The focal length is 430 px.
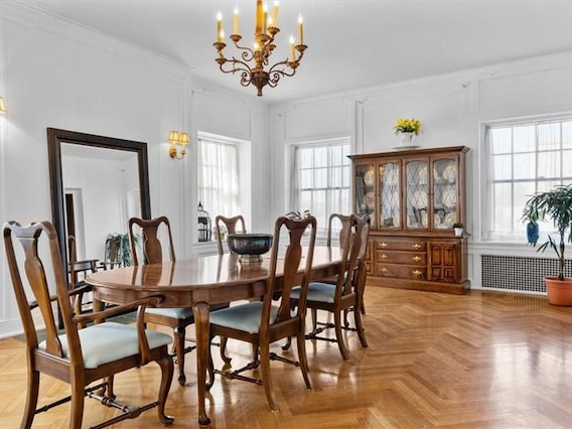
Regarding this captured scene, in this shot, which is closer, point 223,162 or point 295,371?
point 295,371

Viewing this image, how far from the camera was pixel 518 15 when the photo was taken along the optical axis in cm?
417

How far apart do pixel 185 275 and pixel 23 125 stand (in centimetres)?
253

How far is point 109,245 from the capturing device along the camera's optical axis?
4509 millimetres

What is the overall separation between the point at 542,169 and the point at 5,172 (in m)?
5.98

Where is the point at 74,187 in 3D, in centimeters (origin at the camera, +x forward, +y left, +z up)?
(424, 209, 26)

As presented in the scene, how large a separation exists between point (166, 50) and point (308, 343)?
3.66 meters

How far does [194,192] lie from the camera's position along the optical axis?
5801 millimetres

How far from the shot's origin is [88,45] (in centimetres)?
441

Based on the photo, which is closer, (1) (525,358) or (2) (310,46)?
(1) (525,358)

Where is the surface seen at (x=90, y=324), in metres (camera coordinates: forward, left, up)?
(3.27, 1.49, -0.84)

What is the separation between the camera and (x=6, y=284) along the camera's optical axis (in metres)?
3.74

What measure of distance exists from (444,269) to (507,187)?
139cm

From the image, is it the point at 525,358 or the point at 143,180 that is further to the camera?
the point at 143,180

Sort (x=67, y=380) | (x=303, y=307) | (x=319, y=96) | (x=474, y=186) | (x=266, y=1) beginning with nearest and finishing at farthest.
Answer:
(x=67, y=380) → (x=303, y=307) → (x=266, y=1) → (x=474, y=186) → (x=319, y=96)

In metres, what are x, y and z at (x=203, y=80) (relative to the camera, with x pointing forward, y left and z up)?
(6.08, 1.16, 1.89)

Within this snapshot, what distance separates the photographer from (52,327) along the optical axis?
193 cm

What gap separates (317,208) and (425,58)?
2.88 meters

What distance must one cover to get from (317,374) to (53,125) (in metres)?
3.33

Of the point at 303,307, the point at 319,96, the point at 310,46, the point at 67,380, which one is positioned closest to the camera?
the point at 67,380

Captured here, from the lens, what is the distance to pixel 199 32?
177 inches

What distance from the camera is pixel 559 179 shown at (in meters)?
5.43

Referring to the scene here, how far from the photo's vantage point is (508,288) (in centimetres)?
563
